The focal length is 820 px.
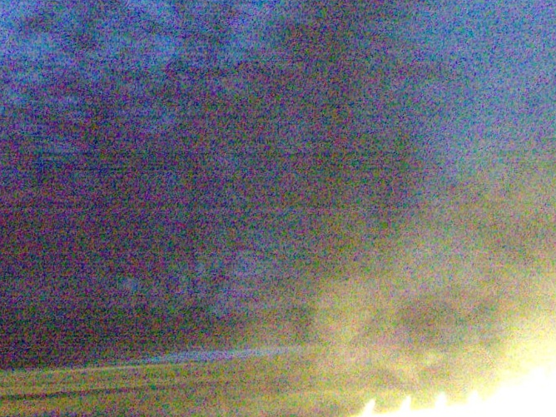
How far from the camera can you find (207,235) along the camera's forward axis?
40.2 m

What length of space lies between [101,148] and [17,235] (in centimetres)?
587

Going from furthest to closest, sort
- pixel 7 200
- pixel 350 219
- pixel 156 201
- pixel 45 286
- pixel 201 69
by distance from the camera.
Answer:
pixel 156 201 → pixel 7 200 → pixel 45 286 → pixel 350 219 → pixel 201 69

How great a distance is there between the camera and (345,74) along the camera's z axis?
40.0 ft

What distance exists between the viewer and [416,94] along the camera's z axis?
11.2 metres

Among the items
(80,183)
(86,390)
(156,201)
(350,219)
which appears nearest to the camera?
(86,390)

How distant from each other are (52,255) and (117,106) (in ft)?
24.8

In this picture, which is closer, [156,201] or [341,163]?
[341,163]

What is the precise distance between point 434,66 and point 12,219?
26.0 m

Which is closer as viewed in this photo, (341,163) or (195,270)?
(341,163)

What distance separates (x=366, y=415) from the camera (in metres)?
7.57

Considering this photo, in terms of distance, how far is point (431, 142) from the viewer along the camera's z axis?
36.8 ft

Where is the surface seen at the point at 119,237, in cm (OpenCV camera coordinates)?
(-788, 138, 4009)

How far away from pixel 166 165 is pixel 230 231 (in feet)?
50.4

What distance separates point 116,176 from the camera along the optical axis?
39.3 meters

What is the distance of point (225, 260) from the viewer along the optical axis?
5203 centimetres

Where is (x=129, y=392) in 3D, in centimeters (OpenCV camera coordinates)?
(-109, 129, 585)

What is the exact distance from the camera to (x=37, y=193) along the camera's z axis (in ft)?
123

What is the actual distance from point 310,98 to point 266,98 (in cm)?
58

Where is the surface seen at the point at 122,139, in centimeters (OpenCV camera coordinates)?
(-718, -306, 3737)

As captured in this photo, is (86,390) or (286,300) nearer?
(86,390)

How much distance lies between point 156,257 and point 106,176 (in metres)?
5.37

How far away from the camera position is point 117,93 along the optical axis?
35755mm
